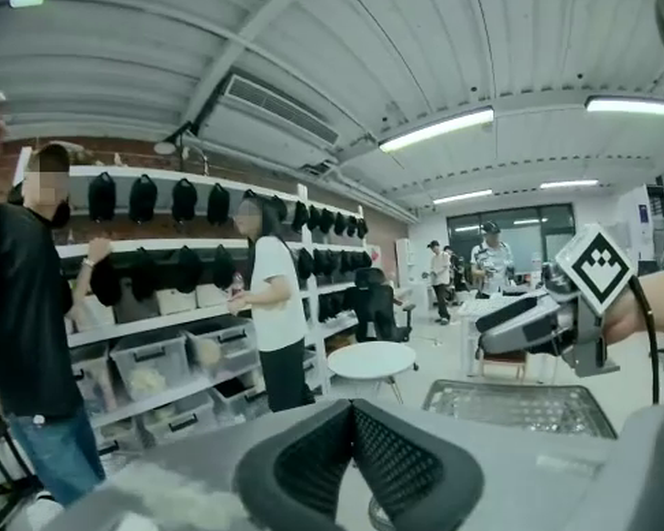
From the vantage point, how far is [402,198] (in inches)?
180.09

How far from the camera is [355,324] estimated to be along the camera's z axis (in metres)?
2.222

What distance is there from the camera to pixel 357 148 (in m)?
2.629

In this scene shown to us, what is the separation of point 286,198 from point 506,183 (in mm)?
4626

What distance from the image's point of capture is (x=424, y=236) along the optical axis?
534.2 centimetres

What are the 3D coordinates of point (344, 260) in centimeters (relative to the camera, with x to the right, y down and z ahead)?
(13.8, -5.9, 220.2)

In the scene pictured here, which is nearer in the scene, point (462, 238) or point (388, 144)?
point (388, 144)

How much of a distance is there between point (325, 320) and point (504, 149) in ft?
11.985

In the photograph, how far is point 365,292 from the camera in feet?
6.288

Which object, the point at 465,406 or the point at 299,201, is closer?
the point at 465,406

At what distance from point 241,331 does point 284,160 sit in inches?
79.08

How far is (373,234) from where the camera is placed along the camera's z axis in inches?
165.70

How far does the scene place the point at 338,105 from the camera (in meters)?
1.663

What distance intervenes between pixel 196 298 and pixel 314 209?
4.089ft

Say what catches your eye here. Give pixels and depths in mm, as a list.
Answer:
- basket (517, 406): 425 mm

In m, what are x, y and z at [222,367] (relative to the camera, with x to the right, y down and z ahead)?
(-0.686, 0.605, 1.089)

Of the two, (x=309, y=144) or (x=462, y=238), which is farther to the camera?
(x=462, y=238)

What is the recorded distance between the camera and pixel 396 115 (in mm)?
2077
